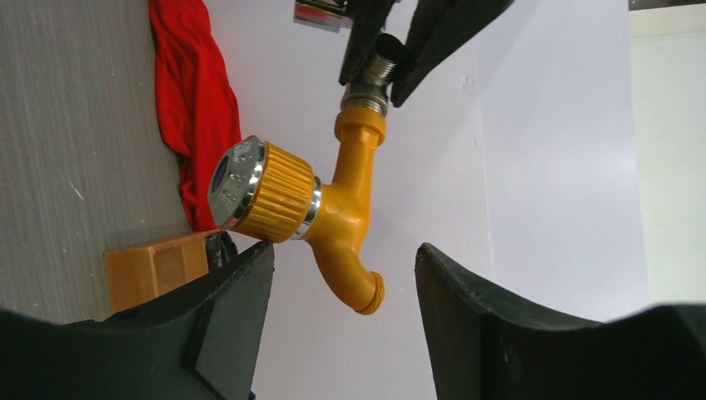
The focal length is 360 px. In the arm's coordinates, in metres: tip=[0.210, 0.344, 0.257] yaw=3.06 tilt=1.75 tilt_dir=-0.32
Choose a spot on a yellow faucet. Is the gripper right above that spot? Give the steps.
Yellow faucet: at (333, 204)
Going straight down, the gripper lands at: (341, 248)
Error right in the picture ≈ -0.017 m
Error up in the picture ≈ -0.007 m (measured parallel to the ground, though from here the point appears above the landing spot)
Picture right, in the arm's axes = (cos(yaw), sin(yaw)) = (cos(3.06), sin(3.06)) = (-0.997, 0.082)
Picture up, in the arm's axes = (-sin(yaw), cos(yaw)) = (-0.082, -0.997)
Move = error right × picture right + error up × picture up = -0.017 × (-0.997, 0.082) + (-0.007) × (-0.082, -0.997) = (0.018, 0.006) m
New position = tip + move = (0.210, 0.344) + (0.018, 0.006) = (0.228, 0.350) m
Distance to move = √(0.018² + 0.006²) = 0.019 m
Lined up (within 0.02 m)? 0.019 < 0.02, so yes
